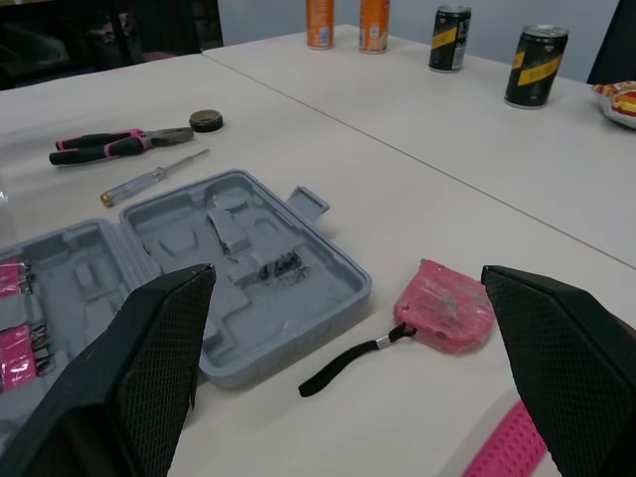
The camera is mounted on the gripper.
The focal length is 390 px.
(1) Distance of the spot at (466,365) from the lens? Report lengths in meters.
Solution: Maybe 0.222 m.
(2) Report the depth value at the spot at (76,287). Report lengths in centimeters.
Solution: The depth is 27.7 cm.
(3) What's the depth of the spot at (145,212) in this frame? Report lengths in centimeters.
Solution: About 33.5 cm from the camera.
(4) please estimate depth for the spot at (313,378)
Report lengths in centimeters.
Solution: It's about 22.0 cm away.
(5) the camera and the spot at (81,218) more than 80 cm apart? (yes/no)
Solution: no
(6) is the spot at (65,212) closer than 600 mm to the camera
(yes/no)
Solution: yes
